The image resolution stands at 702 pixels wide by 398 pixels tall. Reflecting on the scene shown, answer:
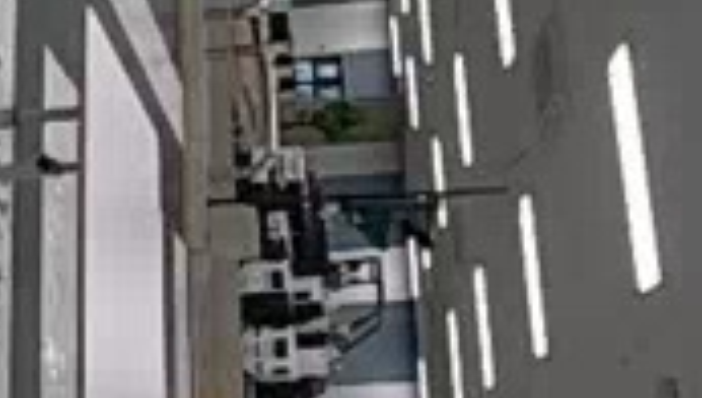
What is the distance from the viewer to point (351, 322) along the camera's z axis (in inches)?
381.18

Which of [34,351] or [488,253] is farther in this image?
[488,253]

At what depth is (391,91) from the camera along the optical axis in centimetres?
871.0

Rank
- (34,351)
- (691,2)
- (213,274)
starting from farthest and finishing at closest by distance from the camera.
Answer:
(213,274) → (691,2) → (34,351)

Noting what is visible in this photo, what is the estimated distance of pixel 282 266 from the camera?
9039 mm

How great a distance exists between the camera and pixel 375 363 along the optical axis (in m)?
9.524

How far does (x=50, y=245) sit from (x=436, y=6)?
5.137 m

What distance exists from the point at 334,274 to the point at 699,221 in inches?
233.07

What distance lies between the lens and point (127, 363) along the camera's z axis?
1.582 metres

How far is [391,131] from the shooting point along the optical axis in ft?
28.399

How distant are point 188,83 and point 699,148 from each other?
13.310 ft

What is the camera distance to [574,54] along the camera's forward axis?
5.681 metres

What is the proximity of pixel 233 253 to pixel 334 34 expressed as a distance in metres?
2.929

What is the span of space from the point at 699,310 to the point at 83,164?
10.793 ft

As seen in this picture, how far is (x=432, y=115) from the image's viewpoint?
25.514 feet

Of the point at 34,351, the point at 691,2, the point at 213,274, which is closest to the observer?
the point at 34,351

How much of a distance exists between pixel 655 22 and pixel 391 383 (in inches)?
229.30

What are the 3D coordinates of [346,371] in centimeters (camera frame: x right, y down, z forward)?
(-5.8, 188.4, 951.2)

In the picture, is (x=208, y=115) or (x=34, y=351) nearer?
(x=34, y=351)

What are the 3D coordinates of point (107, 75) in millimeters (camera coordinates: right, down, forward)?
(-452, -228, 1627)

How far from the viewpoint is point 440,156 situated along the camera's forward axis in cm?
769.4

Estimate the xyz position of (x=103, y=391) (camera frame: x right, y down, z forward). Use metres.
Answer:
(-0.412, 0.320, 1.409)
